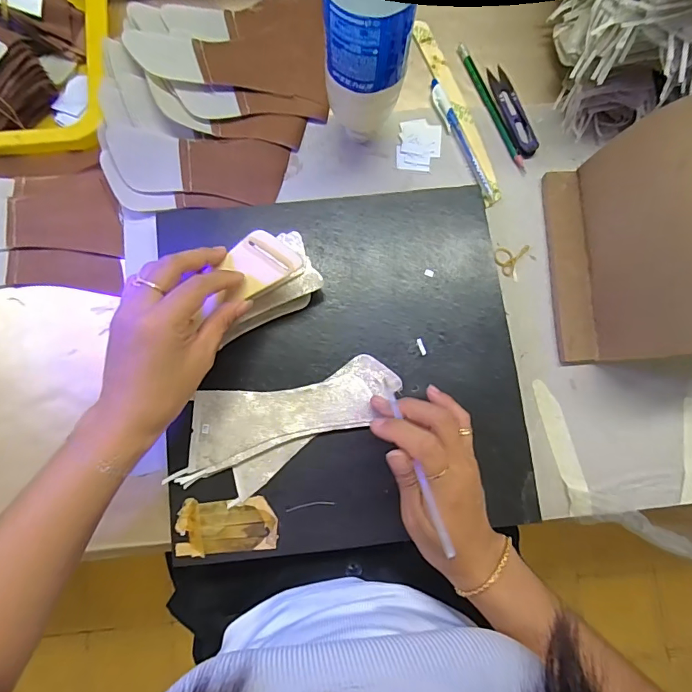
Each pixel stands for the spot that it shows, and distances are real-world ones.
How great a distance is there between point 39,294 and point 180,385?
0.218 m

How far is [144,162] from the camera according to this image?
1.317 ft

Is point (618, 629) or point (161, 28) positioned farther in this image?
point (618, 629)

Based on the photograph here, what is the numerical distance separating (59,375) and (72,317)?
53 mm

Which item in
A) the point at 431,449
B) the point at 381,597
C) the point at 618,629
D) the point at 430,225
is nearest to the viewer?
the point at 431,449

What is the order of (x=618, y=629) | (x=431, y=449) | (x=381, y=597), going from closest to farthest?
(x=431, y=449), (x=381, y=597), (x=618, y=629)

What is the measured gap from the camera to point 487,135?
16.98 inches

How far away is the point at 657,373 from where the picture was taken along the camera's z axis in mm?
405

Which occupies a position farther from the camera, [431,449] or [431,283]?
[431,283]

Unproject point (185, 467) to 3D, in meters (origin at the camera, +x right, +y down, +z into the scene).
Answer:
(-0.133, 0.101, 0.363)

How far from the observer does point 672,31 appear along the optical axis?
0.341 metres

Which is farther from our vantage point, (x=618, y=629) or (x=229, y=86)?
(x=618, y=629)

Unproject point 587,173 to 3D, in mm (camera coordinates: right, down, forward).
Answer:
(224, -159, 404)

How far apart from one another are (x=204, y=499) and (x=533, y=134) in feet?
1.494

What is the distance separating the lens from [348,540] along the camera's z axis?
0.363 metres

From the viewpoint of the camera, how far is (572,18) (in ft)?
1.352

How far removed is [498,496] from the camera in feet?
1.212

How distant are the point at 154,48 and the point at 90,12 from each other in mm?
68

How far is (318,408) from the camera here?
365mm

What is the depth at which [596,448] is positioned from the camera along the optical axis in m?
0.396

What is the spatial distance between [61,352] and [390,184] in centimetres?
34.2

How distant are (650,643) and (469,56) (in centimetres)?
135.0

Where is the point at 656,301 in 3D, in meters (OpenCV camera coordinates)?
(0.247, -0.035, 0.346)
